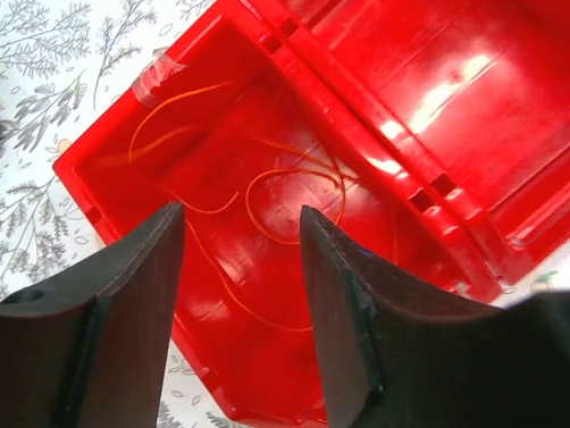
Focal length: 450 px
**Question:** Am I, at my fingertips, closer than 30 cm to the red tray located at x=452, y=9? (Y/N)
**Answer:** Y

